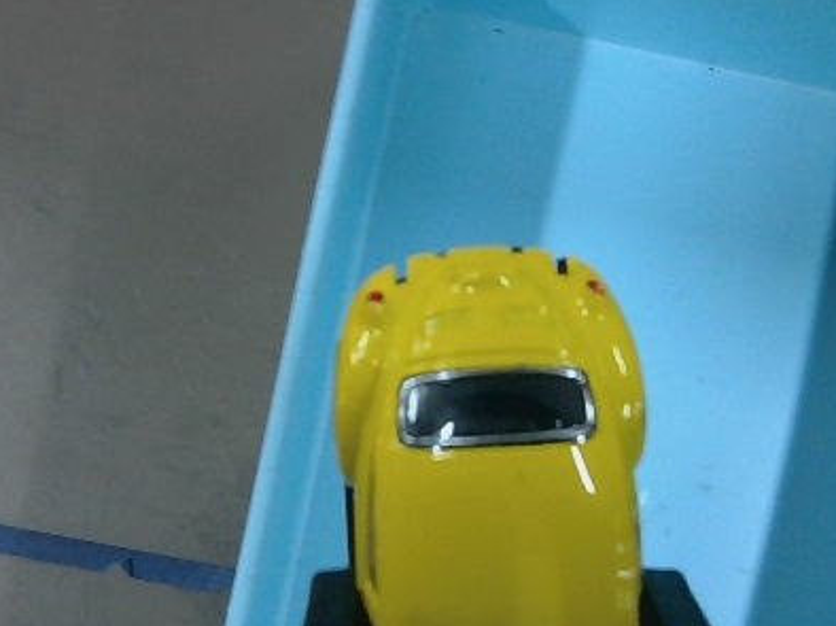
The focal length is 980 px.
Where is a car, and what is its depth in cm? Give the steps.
Pixel: (489, 376)
Edges: (351, 517), (635, 510)
Apparent size = sqrt((635 - 351)^2 + (517 - 510)^2) = 284 px
Physical size ≈ 4.0 cm
Distance from the camera = focal length * physical size / apparent size = 980 * 4.0 / 284 = 13.8 cm
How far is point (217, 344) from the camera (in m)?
0.338
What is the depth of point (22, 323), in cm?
33.6
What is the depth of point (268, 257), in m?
0.336
